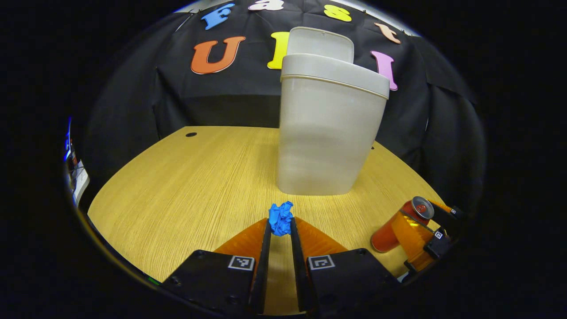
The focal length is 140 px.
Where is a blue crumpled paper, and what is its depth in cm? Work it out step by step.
Location: (280, 218)
Edges: (268, 218), (292, 218)
Apparent span = 292 - 268 = 24 px
True span ≈ 2.5 cm
Depth = focal length × true span / apparent span = 140 × 2.5 / 24 = 14.6 cm
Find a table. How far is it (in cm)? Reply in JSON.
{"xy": [186, 186], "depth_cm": 29.2}
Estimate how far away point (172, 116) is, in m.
0.651
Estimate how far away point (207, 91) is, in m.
0.597
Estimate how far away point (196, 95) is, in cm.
59.7
